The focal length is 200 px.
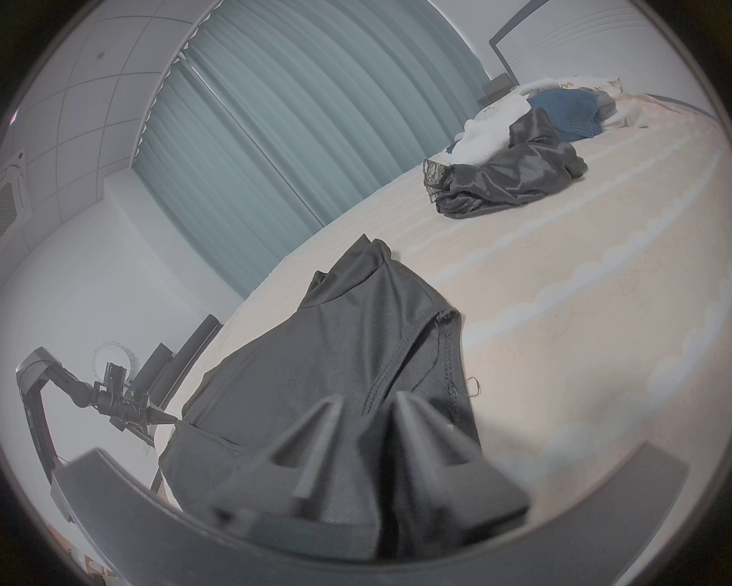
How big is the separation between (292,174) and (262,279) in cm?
121.8

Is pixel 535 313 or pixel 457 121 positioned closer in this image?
pixel 535 313

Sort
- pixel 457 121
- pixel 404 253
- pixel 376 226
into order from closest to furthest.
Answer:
pixel 404 253
pixel 376 226
pixel 457 121

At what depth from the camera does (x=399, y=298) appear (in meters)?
0.173

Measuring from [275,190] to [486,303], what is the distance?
5.887 ft

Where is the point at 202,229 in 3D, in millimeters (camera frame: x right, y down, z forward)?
(-1808, -709, 1739)

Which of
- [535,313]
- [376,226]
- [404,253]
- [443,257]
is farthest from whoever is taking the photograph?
[376,226]

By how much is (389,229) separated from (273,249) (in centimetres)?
175.9

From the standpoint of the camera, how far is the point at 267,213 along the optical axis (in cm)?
158.2

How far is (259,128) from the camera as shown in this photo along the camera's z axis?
3.724 feet

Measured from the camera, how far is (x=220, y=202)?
5.047ft

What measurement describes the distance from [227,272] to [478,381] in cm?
267.4

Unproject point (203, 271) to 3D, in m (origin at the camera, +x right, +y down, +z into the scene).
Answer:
(-1.985, -0.270, 1.985)

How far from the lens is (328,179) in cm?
136.2

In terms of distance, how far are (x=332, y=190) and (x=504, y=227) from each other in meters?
1.491

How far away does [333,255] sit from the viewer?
1.633ft

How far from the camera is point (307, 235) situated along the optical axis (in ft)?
5.488

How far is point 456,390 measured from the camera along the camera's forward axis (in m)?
0.094

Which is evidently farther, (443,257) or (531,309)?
(443,257)

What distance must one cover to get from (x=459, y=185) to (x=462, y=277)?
0.462 ft

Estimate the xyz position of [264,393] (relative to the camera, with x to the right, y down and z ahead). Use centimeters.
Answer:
(-12.0, 11.8, 20.3)

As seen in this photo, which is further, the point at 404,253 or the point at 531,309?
the point at 404,253

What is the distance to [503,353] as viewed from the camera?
93 mm
